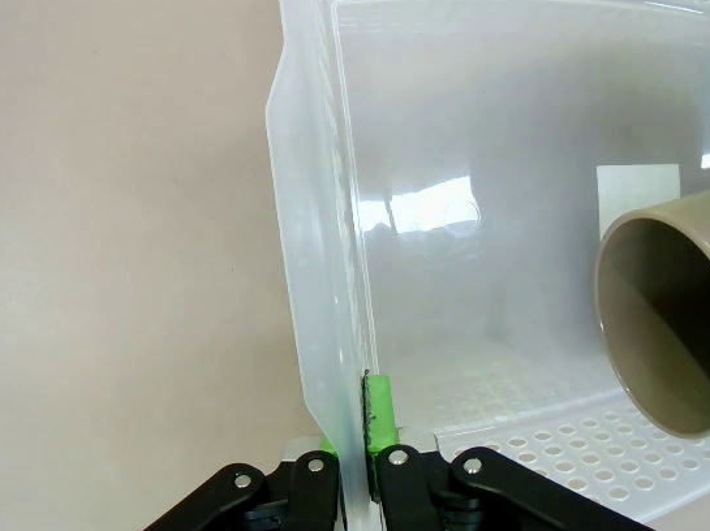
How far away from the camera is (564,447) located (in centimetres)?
19.1

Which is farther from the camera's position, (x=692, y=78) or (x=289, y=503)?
(x=692, y=78)

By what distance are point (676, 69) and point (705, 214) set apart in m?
0.106

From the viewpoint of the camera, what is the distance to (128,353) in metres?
0.238

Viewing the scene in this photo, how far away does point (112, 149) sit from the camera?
0.217m

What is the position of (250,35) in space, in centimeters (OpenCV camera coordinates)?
(-4.9, -10.8, 20.1)

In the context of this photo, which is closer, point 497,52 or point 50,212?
point 497,52

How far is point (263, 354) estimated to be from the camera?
0.230 metres

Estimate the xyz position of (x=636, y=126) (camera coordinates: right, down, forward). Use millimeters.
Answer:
(132, -64, 187)

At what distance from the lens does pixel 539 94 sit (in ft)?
0.617

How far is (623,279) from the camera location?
0.606 ft

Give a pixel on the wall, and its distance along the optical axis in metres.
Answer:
[313, 266], 0.107 metres

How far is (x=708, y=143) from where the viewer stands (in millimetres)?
186

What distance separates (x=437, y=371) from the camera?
214mm

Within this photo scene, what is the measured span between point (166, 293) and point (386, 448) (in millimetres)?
160

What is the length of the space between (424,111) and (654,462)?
18.6 centimetres

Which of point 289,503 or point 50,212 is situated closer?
point 289,503

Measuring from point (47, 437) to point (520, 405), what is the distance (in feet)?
0.972
